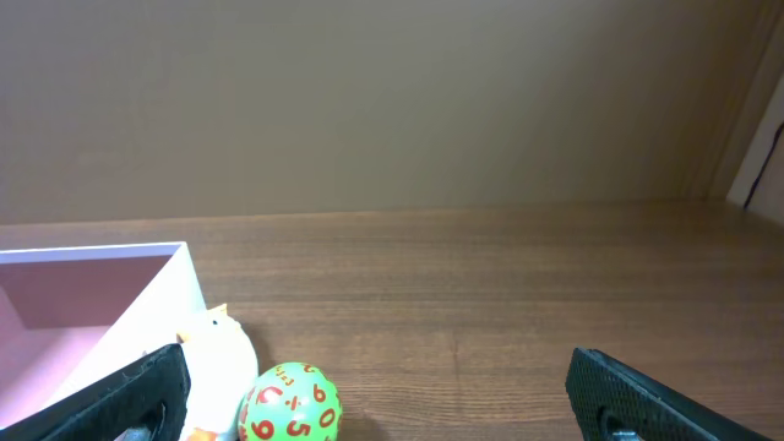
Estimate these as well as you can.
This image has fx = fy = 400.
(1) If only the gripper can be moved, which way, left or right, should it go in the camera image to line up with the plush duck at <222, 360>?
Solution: left
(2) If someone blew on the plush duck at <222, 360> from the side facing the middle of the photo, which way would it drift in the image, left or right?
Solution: left
